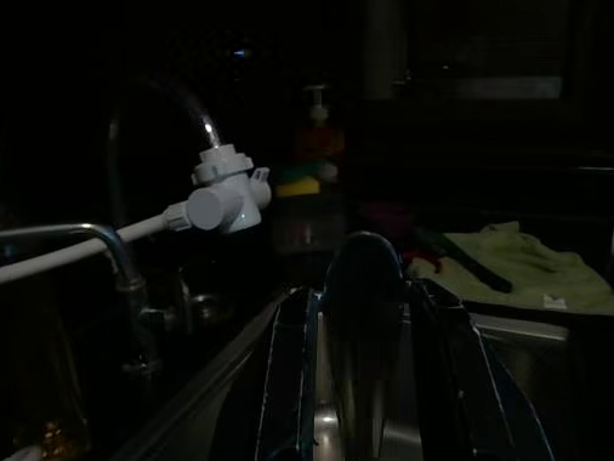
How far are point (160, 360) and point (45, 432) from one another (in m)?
0.142

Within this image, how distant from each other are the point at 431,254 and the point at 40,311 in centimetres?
54.4

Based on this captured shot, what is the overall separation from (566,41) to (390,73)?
0.273 meters

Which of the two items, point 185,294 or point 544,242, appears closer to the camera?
point 185,294

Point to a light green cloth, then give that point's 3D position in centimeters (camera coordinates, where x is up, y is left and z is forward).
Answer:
(528,269), at (-5.7, -31.8, 69.9)

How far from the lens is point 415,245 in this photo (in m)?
0.780

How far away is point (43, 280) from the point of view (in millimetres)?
355

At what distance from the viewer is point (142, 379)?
0.500 metres

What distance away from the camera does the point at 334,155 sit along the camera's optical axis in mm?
841

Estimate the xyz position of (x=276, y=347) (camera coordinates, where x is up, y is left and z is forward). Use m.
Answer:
(-0.020, 0.005, 0.084)

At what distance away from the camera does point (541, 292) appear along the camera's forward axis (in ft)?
2.078

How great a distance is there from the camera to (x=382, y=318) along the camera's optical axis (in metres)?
0.108

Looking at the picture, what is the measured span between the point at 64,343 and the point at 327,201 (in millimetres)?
484

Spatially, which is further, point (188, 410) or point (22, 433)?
point (188, 410)

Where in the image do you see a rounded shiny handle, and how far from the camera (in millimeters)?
(358, 318), 108 millimeters

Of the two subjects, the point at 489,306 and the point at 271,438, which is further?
the point at 489,306

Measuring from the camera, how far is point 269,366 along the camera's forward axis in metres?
0.079

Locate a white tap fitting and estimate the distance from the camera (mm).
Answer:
[225, 189], 338 mm

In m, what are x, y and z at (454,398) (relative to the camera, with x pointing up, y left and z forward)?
(-0.025, -0.022, 0.073)

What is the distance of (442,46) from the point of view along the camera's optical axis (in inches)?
32.03
